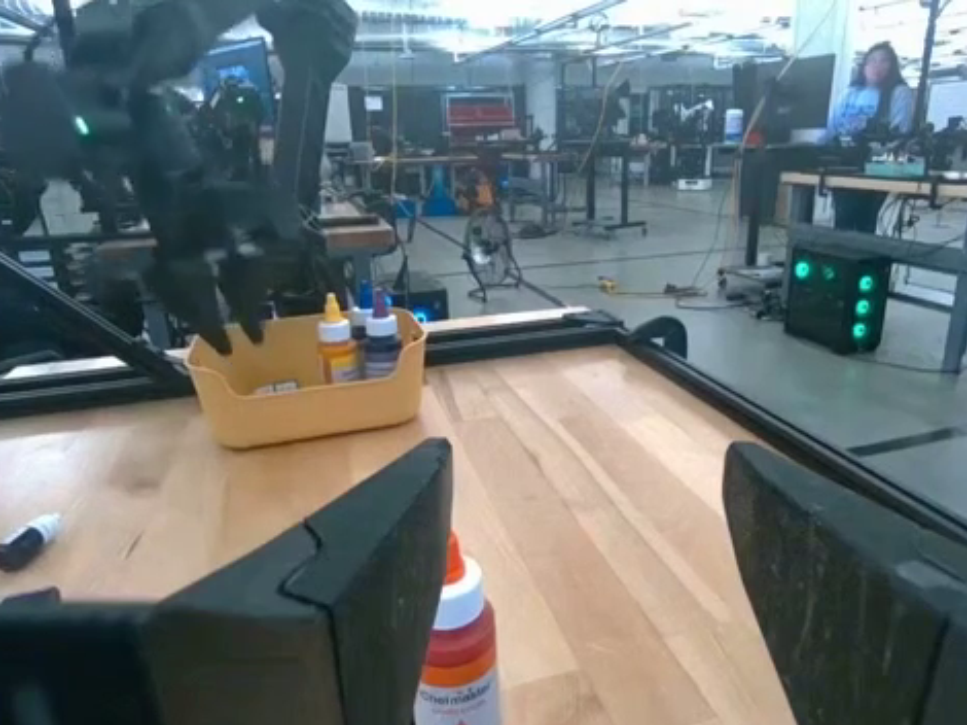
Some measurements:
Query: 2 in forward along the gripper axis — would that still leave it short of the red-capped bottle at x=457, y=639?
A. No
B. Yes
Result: B
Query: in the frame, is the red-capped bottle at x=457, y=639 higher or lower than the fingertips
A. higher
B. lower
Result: B
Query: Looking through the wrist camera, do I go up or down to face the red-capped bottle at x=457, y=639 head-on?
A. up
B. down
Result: B
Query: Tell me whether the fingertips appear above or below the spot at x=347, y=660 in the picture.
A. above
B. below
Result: A
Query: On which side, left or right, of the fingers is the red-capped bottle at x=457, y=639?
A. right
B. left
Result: B
